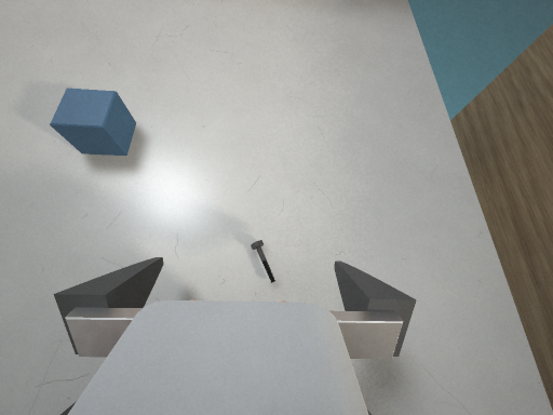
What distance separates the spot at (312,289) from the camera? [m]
The camera is 0.173 m from the spot at (312,289).
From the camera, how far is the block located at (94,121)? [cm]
The depth is 17.0 cm.
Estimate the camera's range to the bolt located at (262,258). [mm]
Close to 172 mm.
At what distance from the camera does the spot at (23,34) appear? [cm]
24.8 cm, roughly.
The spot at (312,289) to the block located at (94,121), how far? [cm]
It's about 20.0 cm.
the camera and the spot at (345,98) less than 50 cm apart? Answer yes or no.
Yes.
